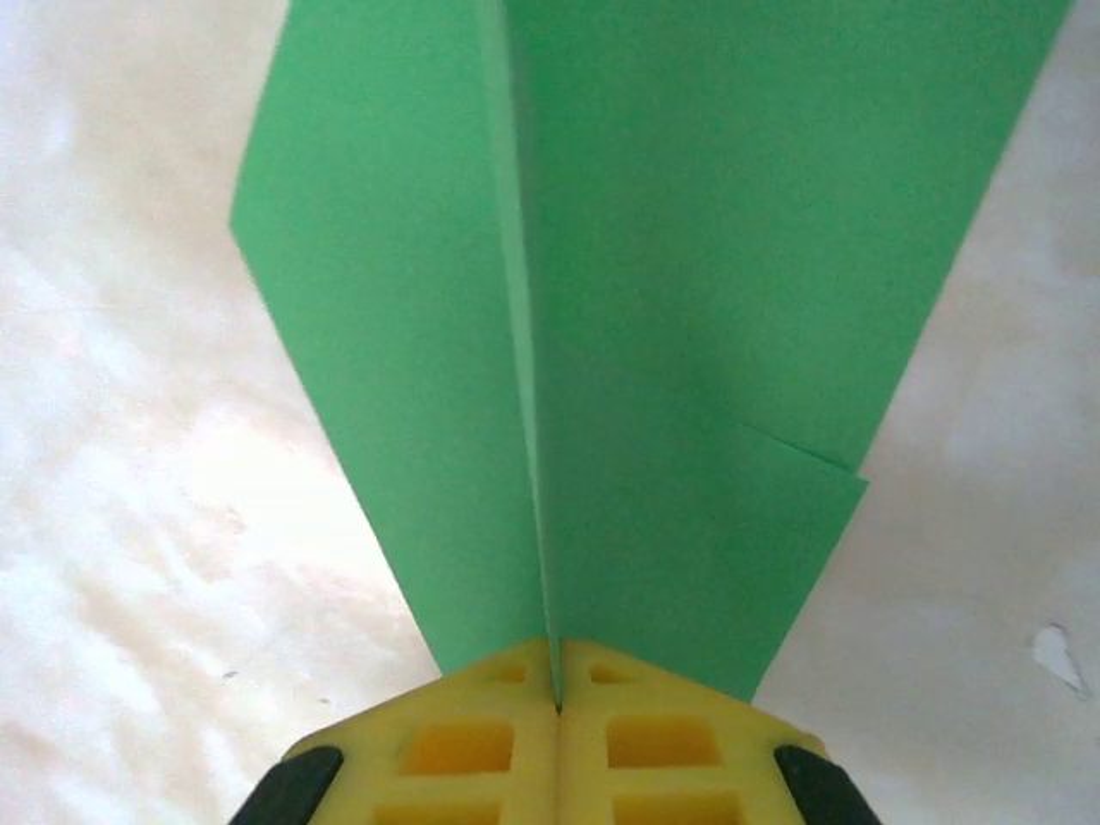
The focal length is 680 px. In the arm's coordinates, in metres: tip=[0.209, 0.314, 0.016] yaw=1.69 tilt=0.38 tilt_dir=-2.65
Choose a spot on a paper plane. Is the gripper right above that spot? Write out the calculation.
Paper plane: pixel (688, 310)
Spot straight below the gripper: (561, 651)
Gap right in the picture ≈ 0.018 m
Gap up in the picture ≈ 0.050 m
Picture right, in the arm's axes = (cos(yaw), sin(yaw)) = (cos(1.69), sin(1.69)) = (-0.119, 0.993)
Picture up, in the arm's axes = (-sin(yaw), cos(yaw)) = (-0.993, -0.119)
Move = gap right × picture right + gap up × picture up = 0.018 × (-0.119, 0.993) + 0.050 × (-0.993, -0.119) = (-0.052, 0.012) m
Target = tip + move = (0.209, 0.314) + (-0.052, 0.012) = (0.157, 0.326) m
Distance to move = √((-0.052)² + 0.012²) = 0.053 m
Lined up (within 0.02 m)? 0.053 ≥ 0.02, so no
